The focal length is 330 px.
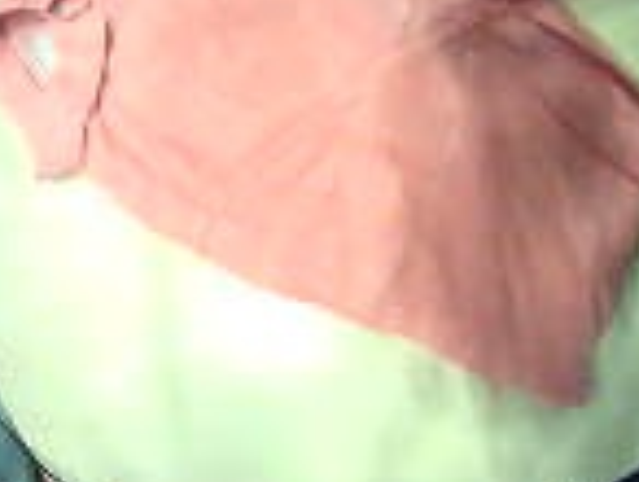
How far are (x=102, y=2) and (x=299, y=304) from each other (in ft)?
0.687

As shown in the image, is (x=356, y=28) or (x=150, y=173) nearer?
(x=356, y=28)

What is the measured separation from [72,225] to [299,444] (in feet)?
0.665

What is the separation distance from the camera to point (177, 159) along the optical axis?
0.514ft

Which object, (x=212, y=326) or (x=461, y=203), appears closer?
(x=461, y=203)

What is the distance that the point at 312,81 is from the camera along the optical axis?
14.4 cm

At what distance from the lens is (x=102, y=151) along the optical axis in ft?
0.531

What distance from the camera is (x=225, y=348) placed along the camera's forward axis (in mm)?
168

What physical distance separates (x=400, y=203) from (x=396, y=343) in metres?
0.064

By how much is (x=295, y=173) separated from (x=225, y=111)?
0.046 m

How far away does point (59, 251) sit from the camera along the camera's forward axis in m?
0.181

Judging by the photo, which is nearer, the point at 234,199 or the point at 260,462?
the point at 234,199

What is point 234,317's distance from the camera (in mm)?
165

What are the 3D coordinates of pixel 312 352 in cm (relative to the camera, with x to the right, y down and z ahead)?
(-0.1, 5.5, 16.1)

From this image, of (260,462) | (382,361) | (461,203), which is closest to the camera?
(461,203)

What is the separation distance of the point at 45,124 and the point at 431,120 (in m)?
0.228

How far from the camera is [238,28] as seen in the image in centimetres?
14.4

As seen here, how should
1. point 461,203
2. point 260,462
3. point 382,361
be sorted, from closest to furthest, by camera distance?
point 461,203, point 382,361, point 260,462

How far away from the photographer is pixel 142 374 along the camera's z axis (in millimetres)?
182

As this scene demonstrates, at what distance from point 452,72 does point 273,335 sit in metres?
0.145

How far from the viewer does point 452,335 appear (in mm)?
142

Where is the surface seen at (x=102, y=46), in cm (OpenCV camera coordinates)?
(-11.5, -12.2, 15.1)

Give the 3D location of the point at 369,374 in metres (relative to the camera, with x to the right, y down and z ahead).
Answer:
(0.027, 0.064, 0.157)
